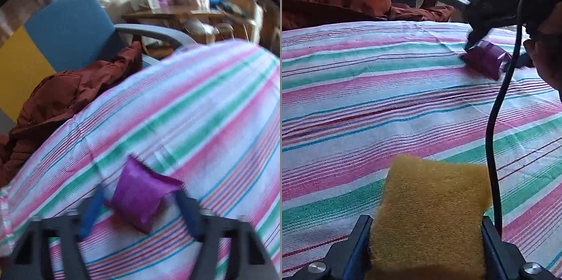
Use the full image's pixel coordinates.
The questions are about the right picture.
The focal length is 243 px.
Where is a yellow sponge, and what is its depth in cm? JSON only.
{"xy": [429, 221], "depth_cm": 10.4}
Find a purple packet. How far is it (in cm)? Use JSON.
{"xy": [486, 62], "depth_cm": 27.4}
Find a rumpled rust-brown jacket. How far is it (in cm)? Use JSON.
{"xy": [303, 5], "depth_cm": 33.7}
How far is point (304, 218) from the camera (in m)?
0.12
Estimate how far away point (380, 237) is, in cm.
9.8
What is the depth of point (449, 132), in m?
0.19
